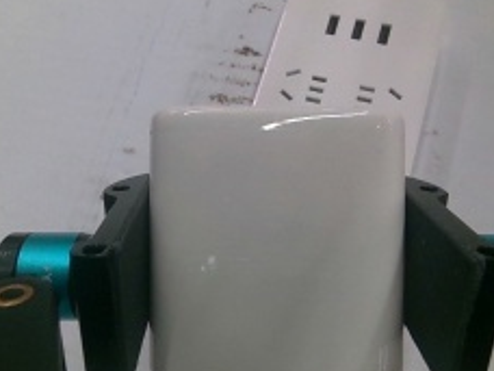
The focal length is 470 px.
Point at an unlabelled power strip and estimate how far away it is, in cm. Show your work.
Pixel: (354, 55)
Edge pixels: (272, 48), (429, 87)
Apparent span = sqrt((429 - 272)^2 + (87 - 48)^2) = 162 px
Actual span: about 8.5 cm
Depth = focal length * actual span / apparent span = 470 * 8.5 / 162 = 24.7 cm
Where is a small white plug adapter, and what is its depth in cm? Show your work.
Pixel: (276, 178)
Edge pixels: (152, 245), (401, 245)
Apparent span = 401 - 152 = 249 px
Actual span: about 4.7 cm
Depth = focal length * actual span / apparent span = 470 * 4.7 / 249 = 8.9 cm
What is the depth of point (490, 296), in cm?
6.9
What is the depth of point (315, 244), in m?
0.087
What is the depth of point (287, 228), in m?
0.087
